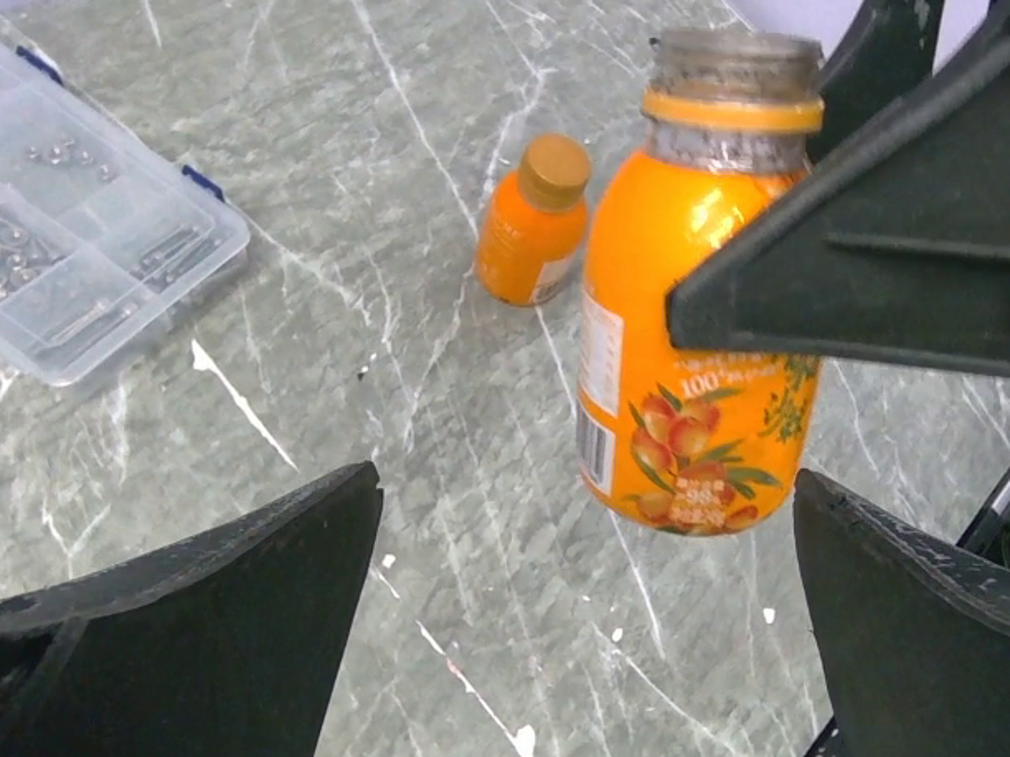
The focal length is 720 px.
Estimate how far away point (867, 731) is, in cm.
10.5
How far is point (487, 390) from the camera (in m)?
0.470
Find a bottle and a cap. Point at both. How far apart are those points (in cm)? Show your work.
Bottle: pixel (535, 218), depth ~ 42.8 cm
Cap: pixel (555, 169), depth ~ 40.9 cm
Offset in the image plane ~ 2.7 cm
Depth offset = 42.8 - 40.9 = 1.9 cm
Straight-line distance = sqrt(offset in the image plane**2 + depth offset**2) = sqrt(2.7**2 + 1.9**2) = 3.3 cm
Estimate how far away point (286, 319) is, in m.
0.446
